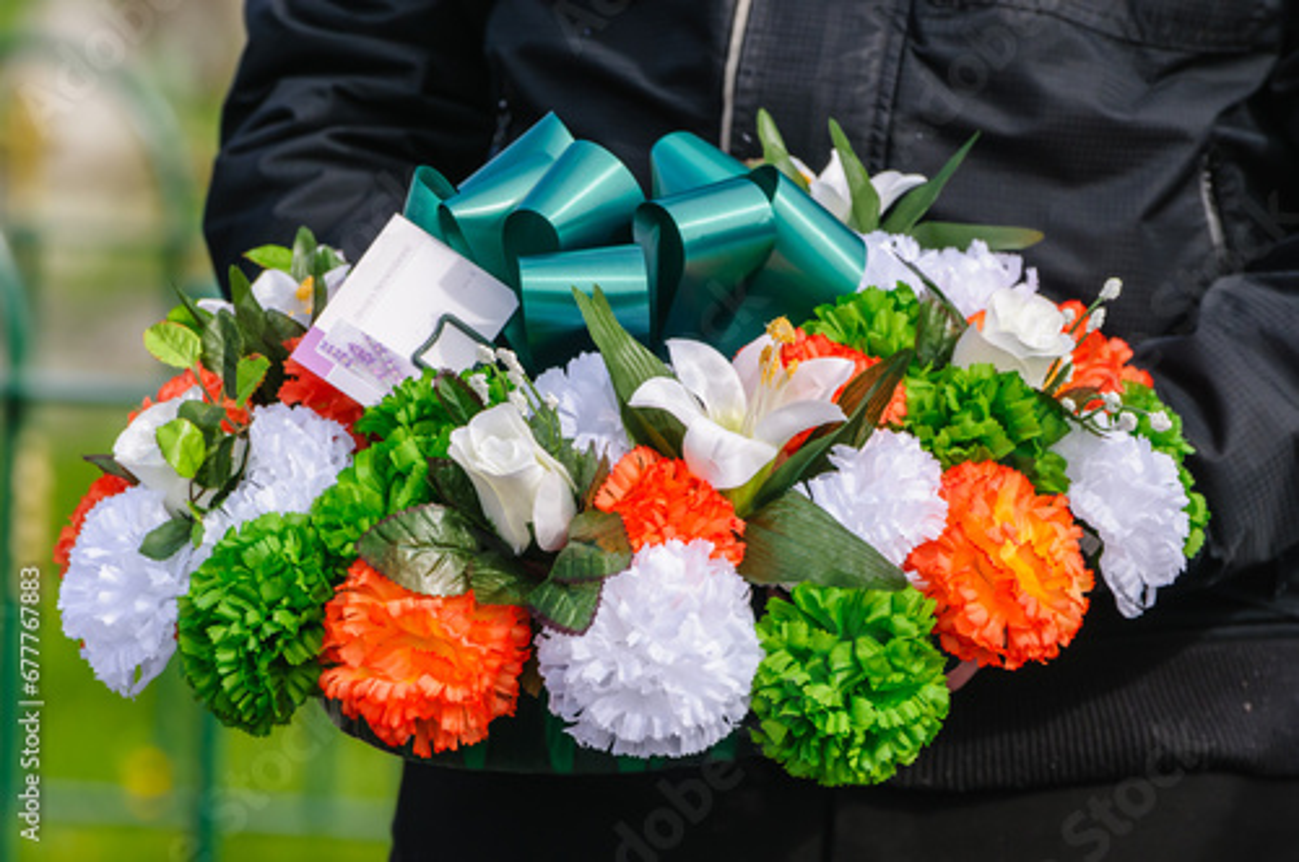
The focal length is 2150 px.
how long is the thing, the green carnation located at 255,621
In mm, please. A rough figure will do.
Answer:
Roughly 81 mm at its longest.
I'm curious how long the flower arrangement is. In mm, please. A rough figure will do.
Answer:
427 mm or so.
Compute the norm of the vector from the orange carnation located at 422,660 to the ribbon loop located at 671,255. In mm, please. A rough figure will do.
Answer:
Somewhere around 204 mm.
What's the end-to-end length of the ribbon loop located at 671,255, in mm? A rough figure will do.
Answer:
I make the ribbon loop located at 671,255 about 191 mm.
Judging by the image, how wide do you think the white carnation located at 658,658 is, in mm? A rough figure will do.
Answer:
Something like 83 mm.
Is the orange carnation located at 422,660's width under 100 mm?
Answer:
yes
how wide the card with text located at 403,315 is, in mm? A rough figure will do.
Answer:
Looks like 57 mm.
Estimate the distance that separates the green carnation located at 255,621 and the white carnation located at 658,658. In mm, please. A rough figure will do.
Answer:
Around 152 mm.
